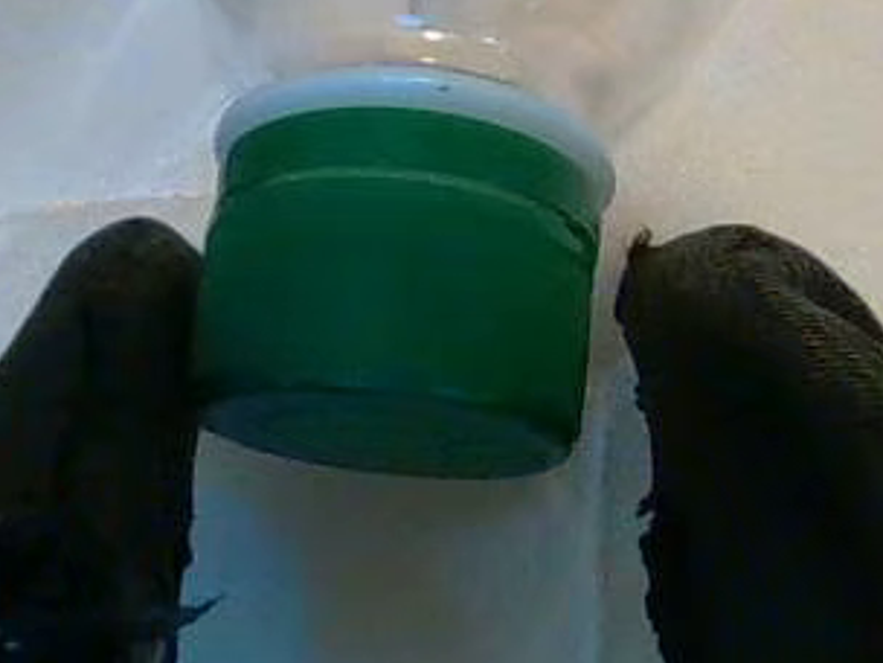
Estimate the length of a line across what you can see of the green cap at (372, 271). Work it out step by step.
Real span ≈ 3.0 cm
Edges: (203, 254), (591, 293)
Span in the image = √((591 − 203)² + (293 − 254)²) = 390 px
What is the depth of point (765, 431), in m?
0.07
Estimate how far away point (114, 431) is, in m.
0.07
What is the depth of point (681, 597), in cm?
8.1
